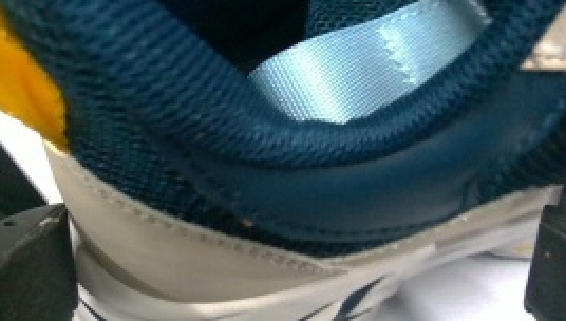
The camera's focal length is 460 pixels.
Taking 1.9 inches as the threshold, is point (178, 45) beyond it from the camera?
Yes
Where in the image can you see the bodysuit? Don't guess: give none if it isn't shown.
none
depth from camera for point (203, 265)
That's 3.5 inches.
